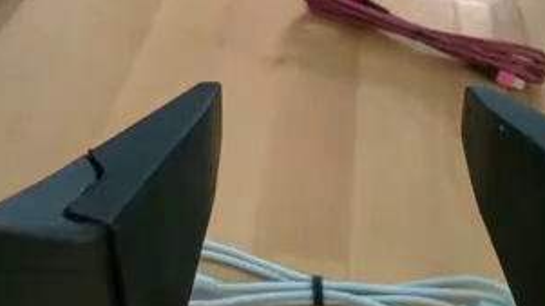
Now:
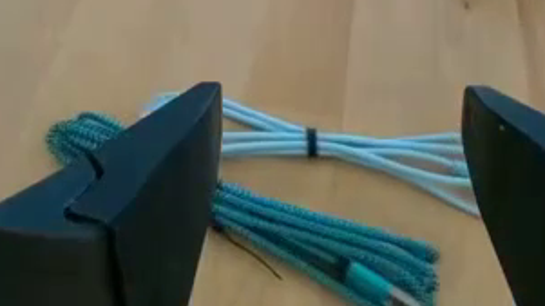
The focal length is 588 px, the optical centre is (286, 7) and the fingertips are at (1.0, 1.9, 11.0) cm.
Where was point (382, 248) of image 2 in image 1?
out of view
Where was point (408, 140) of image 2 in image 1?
[413, 285]
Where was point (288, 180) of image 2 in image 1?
out of view
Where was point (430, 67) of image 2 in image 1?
[432, 206]
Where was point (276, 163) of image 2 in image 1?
out of view
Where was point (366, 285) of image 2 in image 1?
out of view
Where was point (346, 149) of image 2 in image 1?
[352, 297]
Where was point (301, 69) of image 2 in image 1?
[306, 213]
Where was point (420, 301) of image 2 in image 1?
out of view
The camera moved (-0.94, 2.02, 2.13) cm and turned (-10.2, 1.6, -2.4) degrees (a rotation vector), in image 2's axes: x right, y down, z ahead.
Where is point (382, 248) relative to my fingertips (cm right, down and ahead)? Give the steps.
Match in image 1: out of view, so can't triangulate
Estimated depth ≈ 23.8 cm
Right of the camera = (x − centre x) × depth ÷ focal length = (382 − 286) × 23.8 ÷ 588 = 3.9 cm
Down from the camera = (y − centre y) × depth ÷ focal length = (248 − 7) × 23.8 ÷ 588 = 9.8 cm
Offset = (right, down, depth) − fingertips = (3.9, 9.8, 23.8) − (1.0, 1.9, 11.0) = (2.9, 7.9, 12.8) cm
Would closing now pinch that exact spot? no
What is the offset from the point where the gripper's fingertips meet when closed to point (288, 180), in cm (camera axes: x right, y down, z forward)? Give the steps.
Match in image 1: out of view, so can't triangulate
Estimated depth ≈ 26.1 cm
Right of the camera = (x − centre x) × depth ÷ focal length = (288 − 286) × 26.1 ÷ 588 = 0.1 cm
Down from the camera = (y − centre y) × depth ÷ focal length = (180 − 7) × 26.1 ÷ 588 = 7.7 cm
Offset = (right, down, depth) − fingertips = (0.1, 7.7, 26.1) − (1.0, 1.9, 11.0) = (-0.9, 5.8, 15.1) cm
Would closing now pinch that exact spot? no
